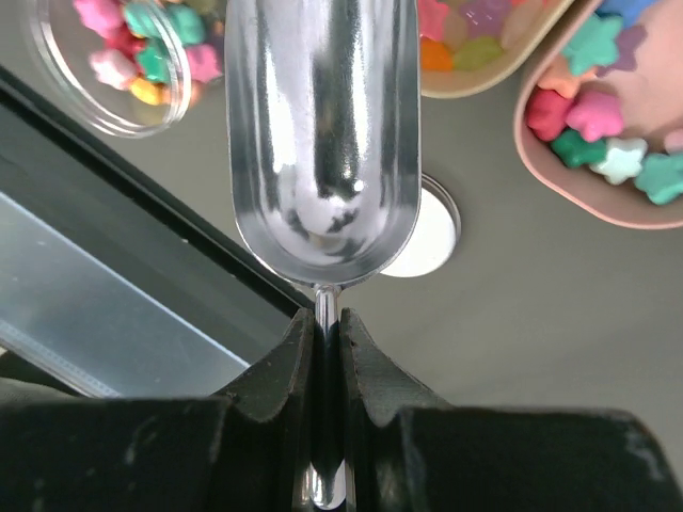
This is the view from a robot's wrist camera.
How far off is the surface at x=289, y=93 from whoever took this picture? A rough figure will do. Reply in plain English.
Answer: About 12 centimeters from the camera.
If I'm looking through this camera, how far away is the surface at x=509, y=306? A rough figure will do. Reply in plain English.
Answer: It's 30 centimeters away.
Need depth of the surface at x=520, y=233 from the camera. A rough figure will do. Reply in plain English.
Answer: Estimated at 26 centimeters.
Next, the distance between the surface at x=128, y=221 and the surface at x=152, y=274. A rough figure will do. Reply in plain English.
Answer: Roughly 7 centimeters in a straight line.
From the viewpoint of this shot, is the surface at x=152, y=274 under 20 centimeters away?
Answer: Nope.
